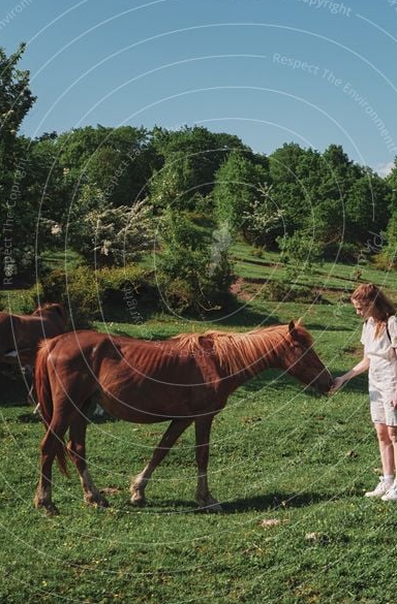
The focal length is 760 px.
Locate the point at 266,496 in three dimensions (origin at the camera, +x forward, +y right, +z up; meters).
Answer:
(9.73, 0.86, -2.45)

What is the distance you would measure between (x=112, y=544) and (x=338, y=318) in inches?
900

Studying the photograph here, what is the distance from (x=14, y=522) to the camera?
8.94m

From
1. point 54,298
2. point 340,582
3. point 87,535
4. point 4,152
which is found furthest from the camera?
point 54,298

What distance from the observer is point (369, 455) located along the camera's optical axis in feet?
40.5

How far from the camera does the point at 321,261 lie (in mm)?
34569

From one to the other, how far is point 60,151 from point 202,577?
49.8 feet

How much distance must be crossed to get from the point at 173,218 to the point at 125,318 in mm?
4016

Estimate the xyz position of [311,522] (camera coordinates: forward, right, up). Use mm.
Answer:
(8353, 1231, -2401)

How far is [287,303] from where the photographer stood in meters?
31.5

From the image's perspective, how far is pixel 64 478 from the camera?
10508 millimetres

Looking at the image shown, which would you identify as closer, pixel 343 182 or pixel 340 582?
pixel 340 582

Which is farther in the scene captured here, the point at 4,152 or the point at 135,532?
the point at 4,152

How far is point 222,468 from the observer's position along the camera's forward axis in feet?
38.9

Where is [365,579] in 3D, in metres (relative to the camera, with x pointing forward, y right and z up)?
(7.02, 1.53, -2.54)

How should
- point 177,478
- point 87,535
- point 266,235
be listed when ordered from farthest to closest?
point 266,235, point 177,478, point 87,535

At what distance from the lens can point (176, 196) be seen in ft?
88.5

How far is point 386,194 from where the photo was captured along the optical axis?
4787cm

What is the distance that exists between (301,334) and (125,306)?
2042cm

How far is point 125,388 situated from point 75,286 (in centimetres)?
1653

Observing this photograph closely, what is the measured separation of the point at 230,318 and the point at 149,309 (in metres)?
3.10

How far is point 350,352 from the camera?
79.5 feet

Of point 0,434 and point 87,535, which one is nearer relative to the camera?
point 87,535
